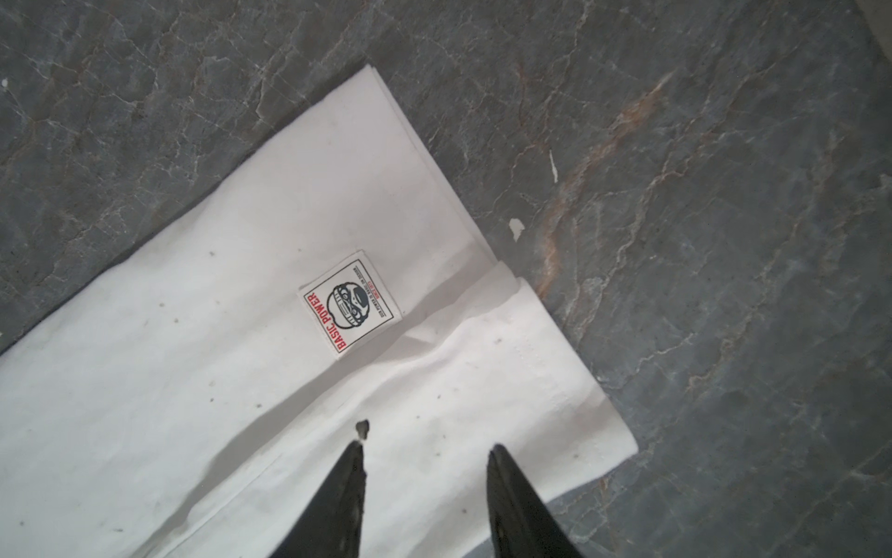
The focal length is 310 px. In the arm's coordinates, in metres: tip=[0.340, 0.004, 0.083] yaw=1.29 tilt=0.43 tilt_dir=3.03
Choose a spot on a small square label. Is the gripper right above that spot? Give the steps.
Small square label: pixel (351, 303)
Where the gripper would land: (435, 372)
Gap right in the image ≈ -0.044 m
Gap up in the image ≈ 0.035 m
Image right, in the arm's axes = (cos(yaw), sin(yaw)) = (cos(1.29), sin(1.29)) = (0.277, 0.961)
Image up, in the arm's axes = (-sin(yaw), cos(yaw)) = (-0.961, 0.277)
Move = gap right * image right + gap up * image up = -0.044 * (0.277, 0.961) + 0.035 * (-0.961, 0.277) = (-0.046, -0.033) m
New position = tip + move = (0.340, 0.004) + (-0.046, -0.033) = (0.294, -0.029) m
Length of the move = sqrt((-0.046)^2 + (-0.033)^2) = 0.057 m
Lined up (within 0.02 m)? 0.057 >= 0.02, so no
